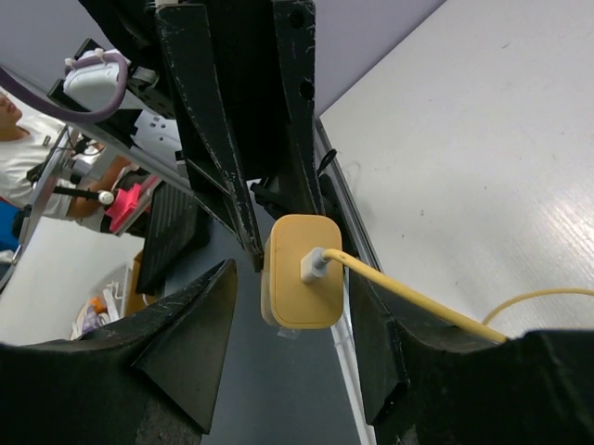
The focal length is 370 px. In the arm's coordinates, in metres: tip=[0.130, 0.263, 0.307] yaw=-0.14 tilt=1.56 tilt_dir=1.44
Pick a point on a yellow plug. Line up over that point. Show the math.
Yellow plug: at (293, 303)
Spot straight below the gripper: (291, 266)
Error right in the picture ≈ 0.005 m
Error up in the picture ≈ -0.019 m
Picture right, in the arm's axes = (cos(yaw), sin(yaw)) = (cos(-0.14), sin(-0.14)) = (0.990, -0.140)
Picture up, in the arm's axes = (-sin(yaw), cos(yaw)) = (0.140, 0.990)
Move = error right × picture right + error up × picture up = 0.005 × (0.990, -0.140) + (-0.019) × (0.140, 0.990) = (0.002, -0.020) m
Goal = tip + move = (0.130, 0.263) + (0.002, -0.020) = (0.132, 0.243) m
Distance to move = √(0.002² + (-0.020)²) = 0.02010 m
Already lined up (within 0.02 m)? 0.02010 ≥ 0.02, so no
